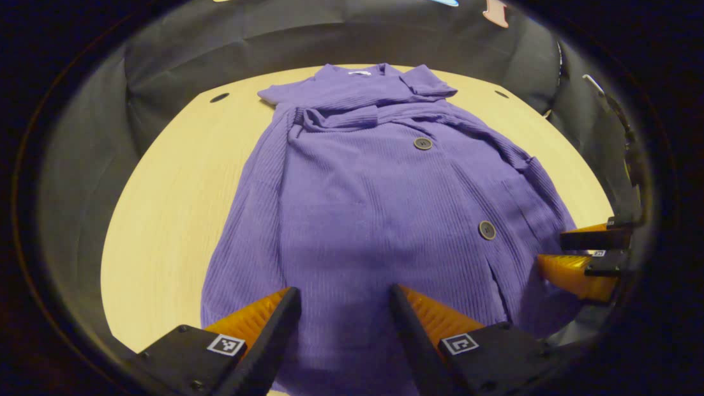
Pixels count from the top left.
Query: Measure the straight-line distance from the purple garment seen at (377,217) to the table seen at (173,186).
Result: 280 mm
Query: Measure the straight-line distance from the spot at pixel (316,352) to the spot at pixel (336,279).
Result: 69 mm
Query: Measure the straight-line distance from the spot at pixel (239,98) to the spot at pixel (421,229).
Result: 487 mm
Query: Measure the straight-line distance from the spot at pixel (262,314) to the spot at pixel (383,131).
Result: 249 mm
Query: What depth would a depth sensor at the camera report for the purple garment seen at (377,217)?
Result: 173 mm
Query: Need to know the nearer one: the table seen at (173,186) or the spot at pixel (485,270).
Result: the spot at pixel (485,270)
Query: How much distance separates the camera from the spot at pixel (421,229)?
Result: 166 mm
